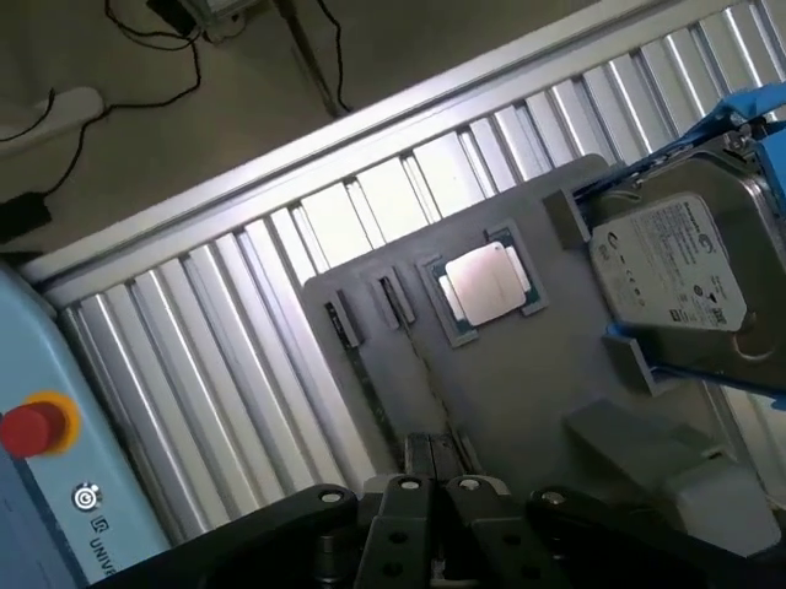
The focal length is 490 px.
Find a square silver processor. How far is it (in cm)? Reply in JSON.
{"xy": [484, 282], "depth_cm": 28.9}
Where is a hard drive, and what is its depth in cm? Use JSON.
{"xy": [685, 244], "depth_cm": 19.8}
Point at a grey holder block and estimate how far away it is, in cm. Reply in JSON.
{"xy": [631, 367], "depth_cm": 27.5}
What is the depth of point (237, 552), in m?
0.081
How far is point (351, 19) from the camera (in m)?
1.164
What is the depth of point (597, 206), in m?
0.259
